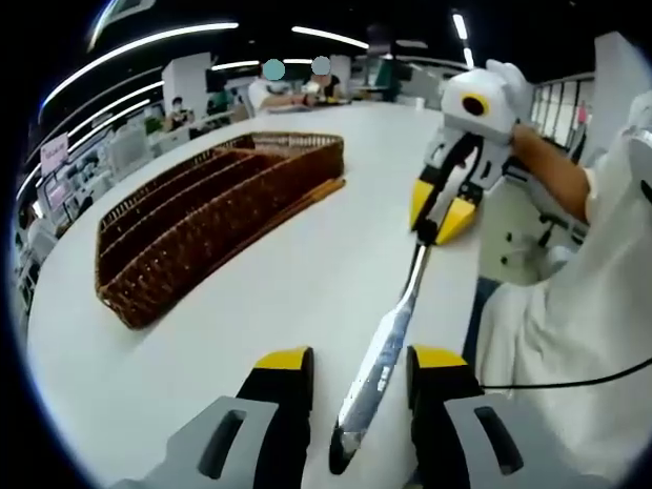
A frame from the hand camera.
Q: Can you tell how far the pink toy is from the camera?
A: No pink toy in view, so I can't say.
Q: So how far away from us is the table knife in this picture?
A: 14.0 cm
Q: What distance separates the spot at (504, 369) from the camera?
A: 18.8 cm
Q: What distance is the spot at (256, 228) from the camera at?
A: 22.1 cm
